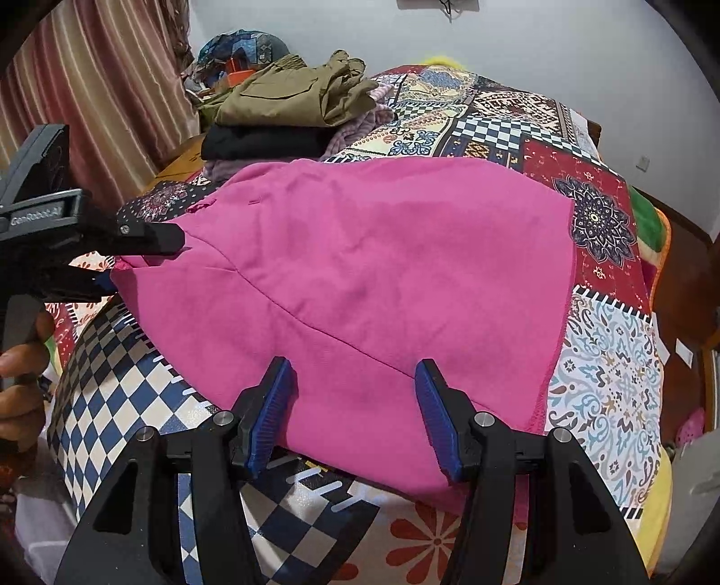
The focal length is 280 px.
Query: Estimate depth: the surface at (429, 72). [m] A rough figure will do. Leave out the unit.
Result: 0.54
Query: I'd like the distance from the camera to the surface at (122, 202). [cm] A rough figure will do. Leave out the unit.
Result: 112
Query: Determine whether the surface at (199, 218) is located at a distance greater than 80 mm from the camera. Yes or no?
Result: yes
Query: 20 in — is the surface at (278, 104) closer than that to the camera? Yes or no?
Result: yes
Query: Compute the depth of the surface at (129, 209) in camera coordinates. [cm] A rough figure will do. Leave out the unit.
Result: 36
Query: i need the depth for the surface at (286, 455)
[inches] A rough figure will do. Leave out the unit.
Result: 4
